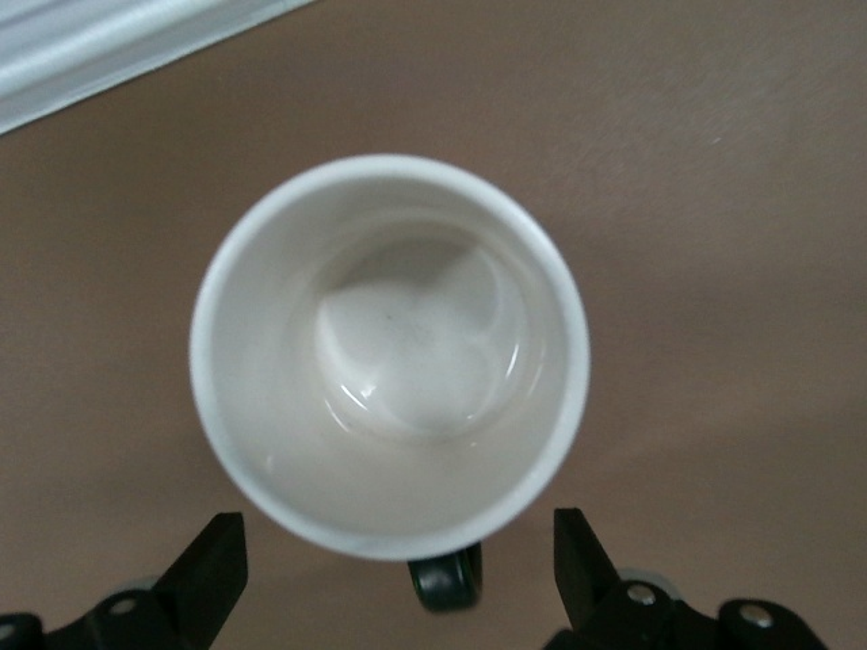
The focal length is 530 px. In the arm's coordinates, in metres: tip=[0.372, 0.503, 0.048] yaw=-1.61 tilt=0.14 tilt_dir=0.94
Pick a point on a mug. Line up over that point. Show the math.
Mug: pixel (390, 355)
Where the gripper would land: (413, 492)
Error right in the image ≈ -0.009 m
Error up in the image ≈ 0.048 m
Image right, in the arm's axes = (cos(yaw), sin(yaw)) = (cos(-1.61), sin(-1.61)) = (-0.039, -0.999)
Image up, in the arm's axes = (-sin(yaw), cos(yaw)) = (0.999, -0.039)
Move = error right * image right + error up * image up = -0.009 * (-0.039, -0.999) + 0.048 * (0.999, -0.039) = (0.048, 0.007) m
New position = tip + move = (0.372, 0.503) + (0.048, 0.007) = (0.420, 0.510) m
Length of the move = sqrt(0.048^2 + 0.007^2) = 0.049 m
Lined up before moving (within 0.02 m)? 0.049 >= 0.02, so no
